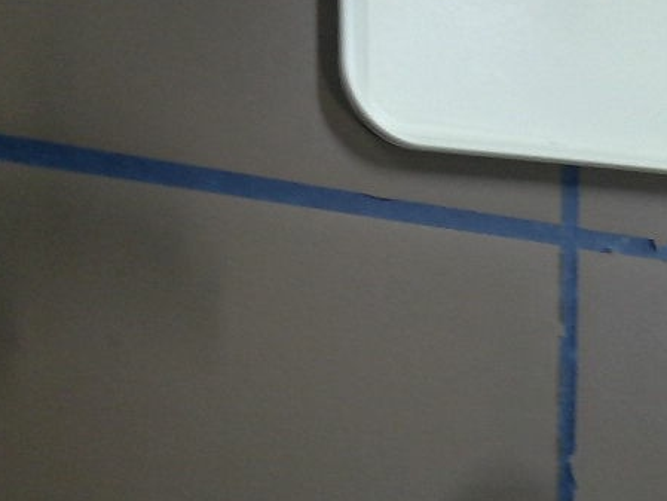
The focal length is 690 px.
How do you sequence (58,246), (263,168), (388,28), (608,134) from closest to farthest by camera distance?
(58,246), (263,168), (388,28), (608,134)

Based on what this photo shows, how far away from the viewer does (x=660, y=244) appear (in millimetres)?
340

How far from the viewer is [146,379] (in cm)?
27.0

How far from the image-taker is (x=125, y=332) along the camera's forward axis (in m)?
0.270

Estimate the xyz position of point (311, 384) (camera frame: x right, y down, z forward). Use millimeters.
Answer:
(-9, 56, 286)

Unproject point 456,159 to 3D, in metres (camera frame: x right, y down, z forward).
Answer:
(0.057, -0.042, 0.316)

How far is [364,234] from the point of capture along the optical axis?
0.300m

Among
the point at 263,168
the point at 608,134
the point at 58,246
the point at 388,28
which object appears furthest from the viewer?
the point at 608,134

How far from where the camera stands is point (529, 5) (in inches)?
13.19

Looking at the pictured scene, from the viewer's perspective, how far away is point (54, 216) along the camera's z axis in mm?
268

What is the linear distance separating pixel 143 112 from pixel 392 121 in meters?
0.105

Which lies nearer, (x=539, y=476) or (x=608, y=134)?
(x=539, y=476)

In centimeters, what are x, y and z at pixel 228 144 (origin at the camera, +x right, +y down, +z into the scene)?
(-4.4, -4.4, 28.9)

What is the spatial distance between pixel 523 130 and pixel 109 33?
0.187m

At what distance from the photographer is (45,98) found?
0.272 m

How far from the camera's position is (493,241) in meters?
0.316

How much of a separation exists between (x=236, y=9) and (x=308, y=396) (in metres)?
0.165

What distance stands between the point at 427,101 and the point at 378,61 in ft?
0.093

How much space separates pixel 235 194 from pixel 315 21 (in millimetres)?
85

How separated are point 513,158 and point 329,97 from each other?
88 millimetres

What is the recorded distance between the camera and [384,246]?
0.302m

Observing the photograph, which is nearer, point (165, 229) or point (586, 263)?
point (165, 229)

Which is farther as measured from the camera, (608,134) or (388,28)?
(608,134)
